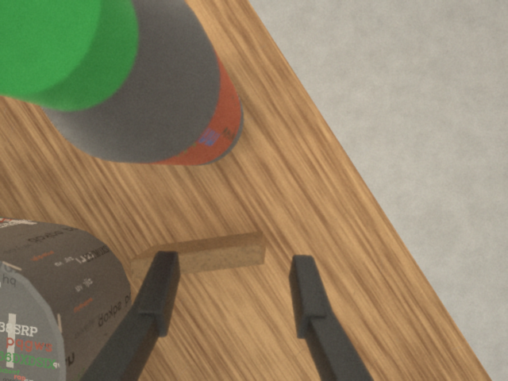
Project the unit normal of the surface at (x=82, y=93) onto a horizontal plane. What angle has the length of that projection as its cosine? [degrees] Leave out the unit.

0

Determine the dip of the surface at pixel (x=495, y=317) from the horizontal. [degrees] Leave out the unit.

0

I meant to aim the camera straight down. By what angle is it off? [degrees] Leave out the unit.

6

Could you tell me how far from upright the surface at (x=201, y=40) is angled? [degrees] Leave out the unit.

28

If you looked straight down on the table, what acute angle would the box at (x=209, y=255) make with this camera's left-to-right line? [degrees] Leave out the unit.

9

